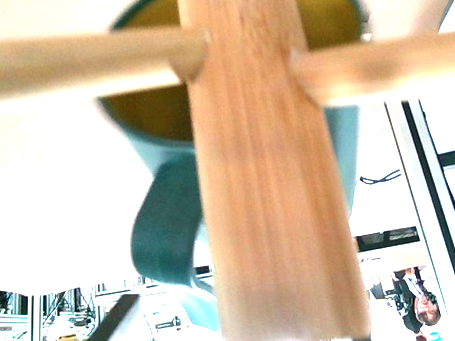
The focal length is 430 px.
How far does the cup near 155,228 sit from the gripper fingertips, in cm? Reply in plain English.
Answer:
approx 6.7cm
